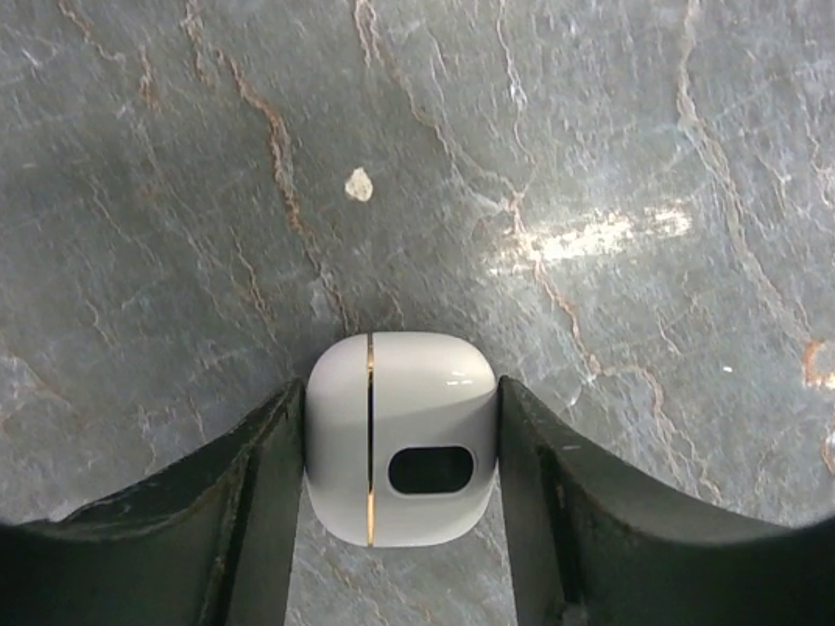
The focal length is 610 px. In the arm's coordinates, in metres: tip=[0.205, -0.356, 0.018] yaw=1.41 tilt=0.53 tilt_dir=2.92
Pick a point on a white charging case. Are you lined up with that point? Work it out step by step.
White charging case: pixel (402, 435)
Going straight down, the gripper lands at: (404, 391)
Gap right in the picture ≈ -0.002 m
Gap up in the picture ≈ -0.002 m
Picture right, in the arm's axes = (cos(yaw), sin(yaw)) = (cos(1.41), sin(1.41)) = (0.160, 0.987)
Picture up, in the arm's axes = (-sin(yaw), cos(yaw)) = (-0.987, 0.160)
Move = gap right × picture right + gap up × picture up = -0.002 × (0.160, 0.987) + (-0.002) × (-0.987, 0.160) = (0.002, -0.002) m
Target = tip + move = (0.205, -0.356) + (0.002, -0.002) = (0.207, -0.358) m
Distance to move = √(0.002² + (-0.002)²) = 0.003 m
Lined up (within 0.02 m)? 0.003 < 0.02, so yes
